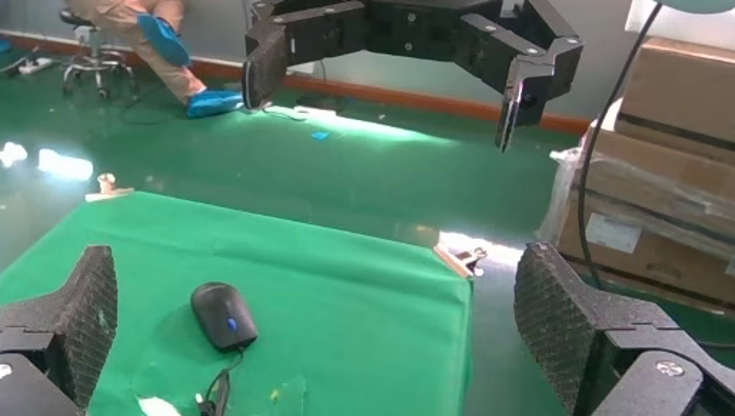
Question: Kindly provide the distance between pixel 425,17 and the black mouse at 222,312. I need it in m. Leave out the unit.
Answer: 0.44

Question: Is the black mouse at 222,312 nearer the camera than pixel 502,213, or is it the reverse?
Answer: black mouse at 222,312

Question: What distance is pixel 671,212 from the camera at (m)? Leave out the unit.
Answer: 1.84

